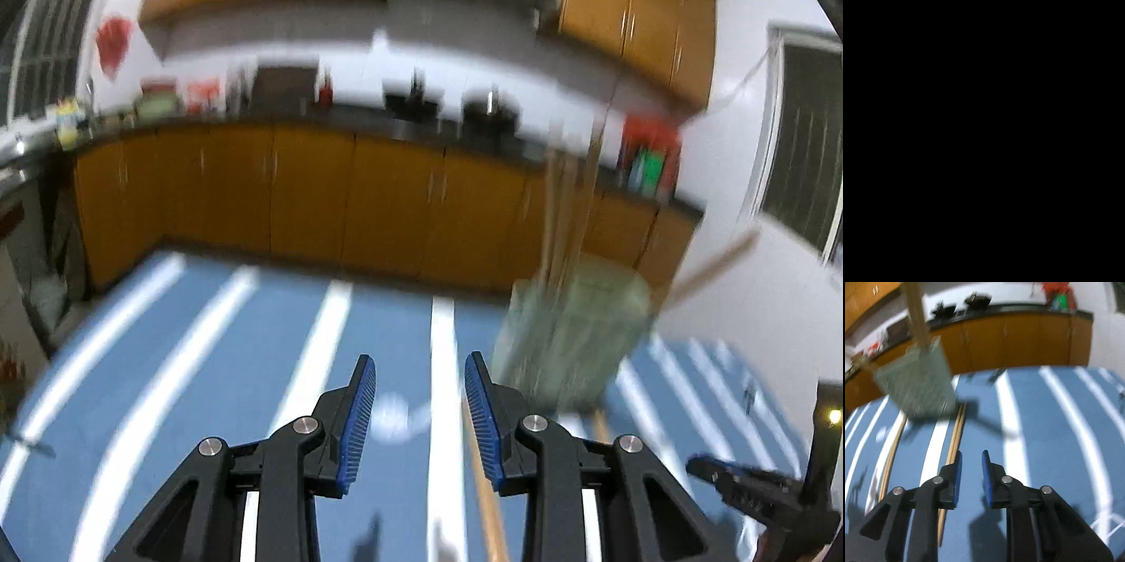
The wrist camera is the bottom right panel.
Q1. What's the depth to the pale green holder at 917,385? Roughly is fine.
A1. 0.19 m

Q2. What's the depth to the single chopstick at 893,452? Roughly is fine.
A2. 0.21 m

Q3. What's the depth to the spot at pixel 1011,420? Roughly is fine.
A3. 0.23 m

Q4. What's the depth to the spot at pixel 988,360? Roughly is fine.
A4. 1.31 m

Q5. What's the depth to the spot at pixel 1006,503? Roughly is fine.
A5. 0.06 m

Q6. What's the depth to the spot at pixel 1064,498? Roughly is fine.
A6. 0.13 m

